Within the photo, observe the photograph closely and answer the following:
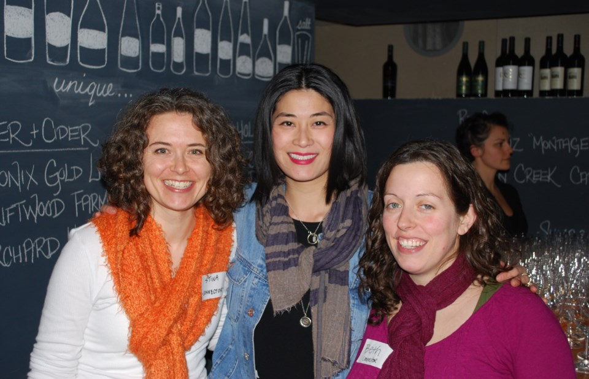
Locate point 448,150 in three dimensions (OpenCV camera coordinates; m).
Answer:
(0.45, -0.11, 1.62)

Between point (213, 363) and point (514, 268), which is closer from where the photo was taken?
point (514, 268)

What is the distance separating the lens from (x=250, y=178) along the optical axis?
2199mm

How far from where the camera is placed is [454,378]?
1.44 metres

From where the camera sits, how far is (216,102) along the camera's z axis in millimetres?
3852

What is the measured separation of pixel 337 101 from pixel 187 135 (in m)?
0.54

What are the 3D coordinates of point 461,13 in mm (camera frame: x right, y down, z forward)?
(1431, -1509, 4730)

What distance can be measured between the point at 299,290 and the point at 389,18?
3.82m

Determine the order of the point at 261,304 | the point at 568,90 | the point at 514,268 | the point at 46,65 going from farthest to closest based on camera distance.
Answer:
1. the point at 568,90
2. the point at 46,65
3. the point at 261,304
4. the point at 514,268

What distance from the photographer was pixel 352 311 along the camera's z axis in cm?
193

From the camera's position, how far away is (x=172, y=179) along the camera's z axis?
1.81m

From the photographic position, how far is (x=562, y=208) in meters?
4.52

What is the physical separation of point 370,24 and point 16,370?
4.42 m

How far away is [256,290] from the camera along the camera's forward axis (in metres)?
1.97

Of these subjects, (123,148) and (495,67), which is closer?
(123,148)

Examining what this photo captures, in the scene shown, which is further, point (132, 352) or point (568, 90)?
point (568, 90)

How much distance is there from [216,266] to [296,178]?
44cm

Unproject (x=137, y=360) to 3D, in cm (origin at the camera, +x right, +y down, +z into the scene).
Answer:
(-50, 55, 177)

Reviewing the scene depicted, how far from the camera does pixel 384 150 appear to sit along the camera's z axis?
5355 millimetres

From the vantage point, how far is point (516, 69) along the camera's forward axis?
4773 millimetres

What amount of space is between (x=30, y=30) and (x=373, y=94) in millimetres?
4323

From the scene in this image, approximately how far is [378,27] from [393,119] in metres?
1.43

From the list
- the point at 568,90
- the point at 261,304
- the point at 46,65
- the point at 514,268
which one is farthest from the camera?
the point at 568,90
